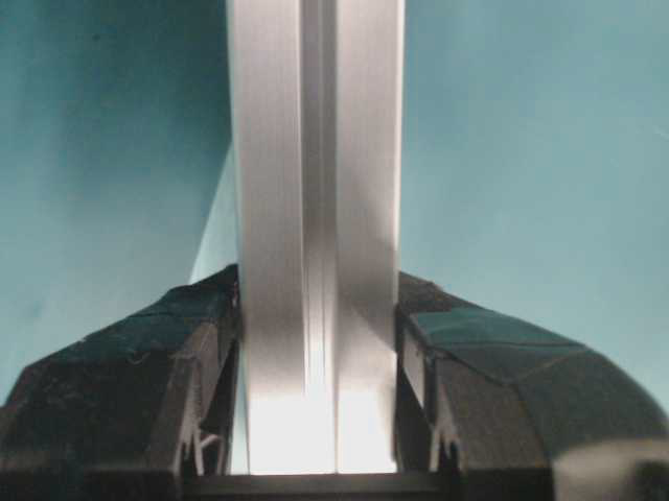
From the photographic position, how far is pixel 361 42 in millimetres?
114

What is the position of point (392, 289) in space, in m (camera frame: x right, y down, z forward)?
(0.013, 0.008, 0.124)

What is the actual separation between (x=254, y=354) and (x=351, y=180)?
3.8 cm

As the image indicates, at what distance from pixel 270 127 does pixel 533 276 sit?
3.97 inches

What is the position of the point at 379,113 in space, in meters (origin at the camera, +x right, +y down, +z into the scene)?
(0.010, -0.023, 0.117)

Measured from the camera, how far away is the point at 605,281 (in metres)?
0.188

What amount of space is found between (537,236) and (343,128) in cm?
8.8

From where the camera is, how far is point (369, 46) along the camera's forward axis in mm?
114

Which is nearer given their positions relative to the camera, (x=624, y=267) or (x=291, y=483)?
(x=291, y=483)

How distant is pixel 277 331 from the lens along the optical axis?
0.125 m

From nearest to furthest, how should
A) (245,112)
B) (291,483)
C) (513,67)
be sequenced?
1. (291,483)
2. (245,112)
3. (513,67)

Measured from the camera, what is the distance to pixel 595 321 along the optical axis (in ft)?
0.629

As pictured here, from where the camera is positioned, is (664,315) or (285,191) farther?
(664,315)

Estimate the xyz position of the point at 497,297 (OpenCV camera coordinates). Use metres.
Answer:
(0.049, 0.015, 0.188)

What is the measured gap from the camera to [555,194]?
0.590ft

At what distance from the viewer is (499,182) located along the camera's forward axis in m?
0.177

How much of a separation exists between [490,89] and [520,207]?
3.3cm

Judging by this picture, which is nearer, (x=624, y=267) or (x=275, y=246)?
(x=275, y=246)

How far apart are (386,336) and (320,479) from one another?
51 mm

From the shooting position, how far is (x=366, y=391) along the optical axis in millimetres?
129

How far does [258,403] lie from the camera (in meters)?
0.128

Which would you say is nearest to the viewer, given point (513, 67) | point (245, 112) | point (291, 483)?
point (291, 483)

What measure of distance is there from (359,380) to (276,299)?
0.023m
